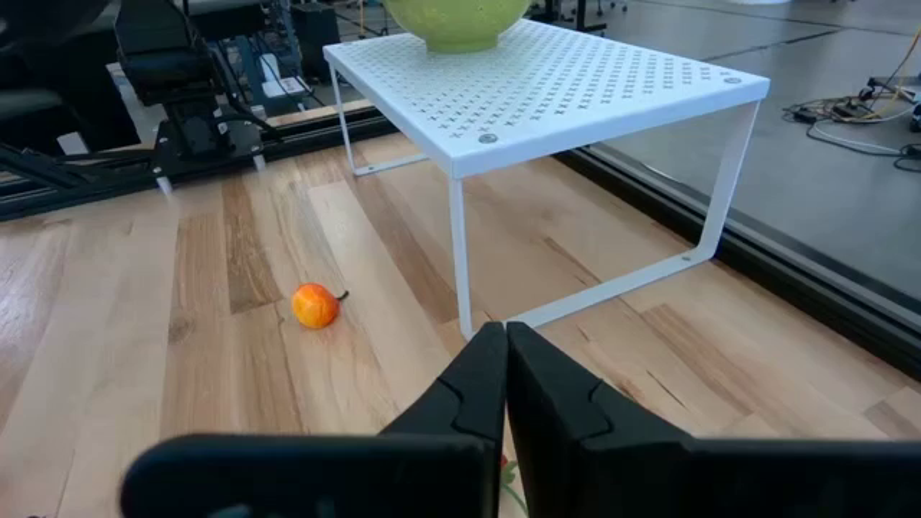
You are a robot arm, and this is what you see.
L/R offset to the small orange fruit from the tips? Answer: Left by 11.5 centimetres.
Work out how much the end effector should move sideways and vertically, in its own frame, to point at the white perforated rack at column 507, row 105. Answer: Right by 1.5 centimetres and up by 4.4 centimetres.
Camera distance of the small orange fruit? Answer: 32.5 centimetres.
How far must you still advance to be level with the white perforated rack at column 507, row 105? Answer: 19.9 centimetres.
